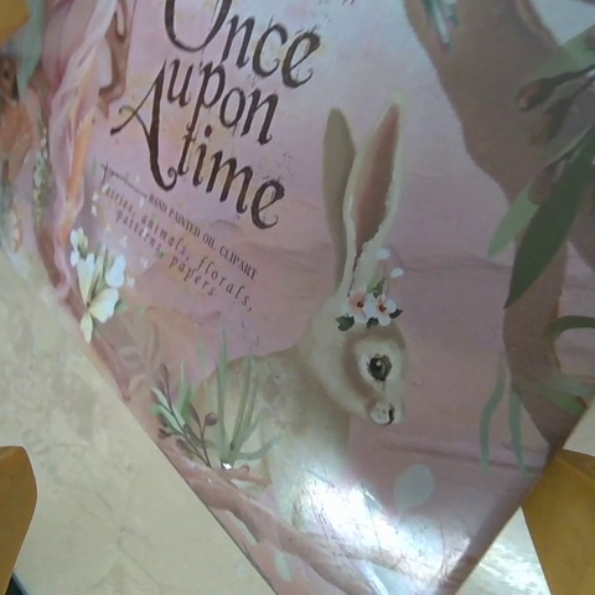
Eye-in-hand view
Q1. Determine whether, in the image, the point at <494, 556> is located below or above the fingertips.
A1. Below.

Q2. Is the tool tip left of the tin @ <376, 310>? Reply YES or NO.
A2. YES.

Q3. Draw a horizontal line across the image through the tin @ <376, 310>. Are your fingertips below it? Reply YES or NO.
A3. YES.

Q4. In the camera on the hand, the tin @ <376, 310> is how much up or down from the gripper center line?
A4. Up: 1.1 inches.

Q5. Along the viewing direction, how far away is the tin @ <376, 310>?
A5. 3.7 inches.

